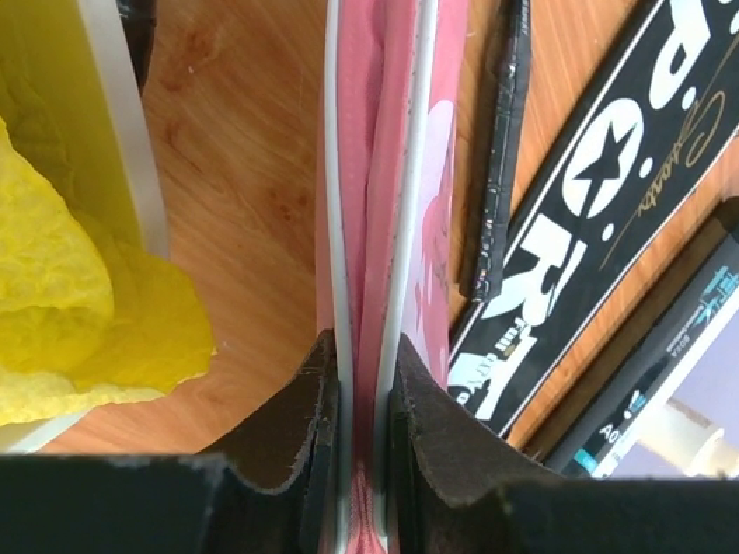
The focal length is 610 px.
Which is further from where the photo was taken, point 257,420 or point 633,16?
point 633,16

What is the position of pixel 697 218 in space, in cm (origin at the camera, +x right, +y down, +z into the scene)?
(36.9, -6.6, 67.7)

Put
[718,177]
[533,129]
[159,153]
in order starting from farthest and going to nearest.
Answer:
[718,177]
[533,129]
[159,153]

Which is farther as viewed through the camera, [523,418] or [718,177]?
[718,177]

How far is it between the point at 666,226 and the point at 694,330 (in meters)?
0.117

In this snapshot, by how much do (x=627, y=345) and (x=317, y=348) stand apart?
0.601 m

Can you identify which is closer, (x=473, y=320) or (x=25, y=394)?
(x=25, y=394)

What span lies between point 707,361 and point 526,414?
43.9 cm

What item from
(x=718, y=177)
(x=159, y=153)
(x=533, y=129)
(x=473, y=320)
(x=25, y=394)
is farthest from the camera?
(x=718, y=177)

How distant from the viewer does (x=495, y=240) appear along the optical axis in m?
0.390

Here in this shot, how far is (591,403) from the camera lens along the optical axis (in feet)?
2.088

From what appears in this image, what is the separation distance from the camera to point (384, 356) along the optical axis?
12.3 centimetres

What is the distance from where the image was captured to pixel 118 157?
0.503ft

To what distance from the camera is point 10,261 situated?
0.114 meters

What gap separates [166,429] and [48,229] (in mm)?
226

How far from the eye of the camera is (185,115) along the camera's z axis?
24.4 cm

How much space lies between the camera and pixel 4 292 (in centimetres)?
11.8

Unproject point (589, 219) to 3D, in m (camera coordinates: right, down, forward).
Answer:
(0.177, -0.046, 0.486)

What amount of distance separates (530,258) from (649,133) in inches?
6.01

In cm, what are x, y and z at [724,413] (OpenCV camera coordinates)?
(49.9, 19.1, 84.8)

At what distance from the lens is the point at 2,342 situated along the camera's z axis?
4.77 inches

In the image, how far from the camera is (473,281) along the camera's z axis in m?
0.408

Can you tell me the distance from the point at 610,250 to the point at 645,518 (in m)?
0.548
